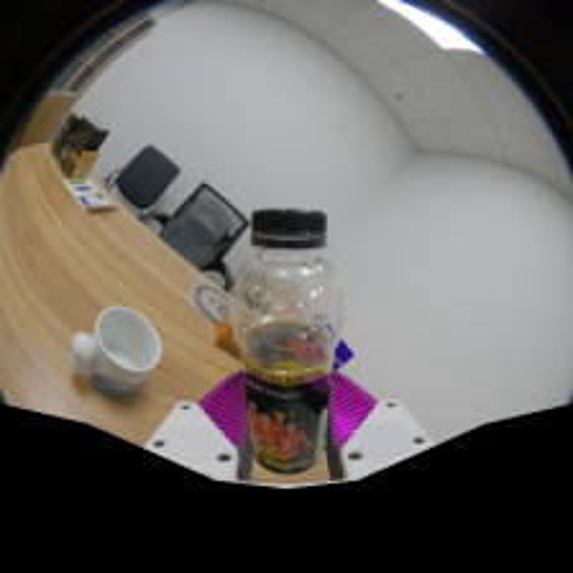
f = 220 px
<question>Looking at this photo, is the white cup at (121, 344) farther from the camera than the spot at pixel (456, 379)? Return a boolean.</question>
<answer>False</answer>
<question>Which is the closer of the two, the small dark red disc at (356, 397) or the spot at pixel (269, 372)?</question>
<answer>No small dark red disc in this image</answer>
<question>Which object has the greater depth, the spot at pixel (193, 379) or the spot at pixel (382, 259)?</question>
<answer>The spot at pixel (382, 259)</answer>
